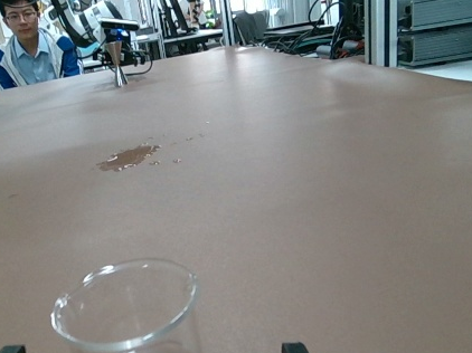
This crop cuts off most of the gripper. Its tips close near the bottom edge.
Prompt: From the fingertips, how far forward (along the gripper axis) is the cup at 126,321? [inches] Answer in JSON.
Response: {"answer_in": 0.7}

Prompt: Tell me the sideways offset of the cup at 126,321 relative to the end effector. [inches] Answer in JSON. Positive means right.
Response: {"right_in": -0.5}

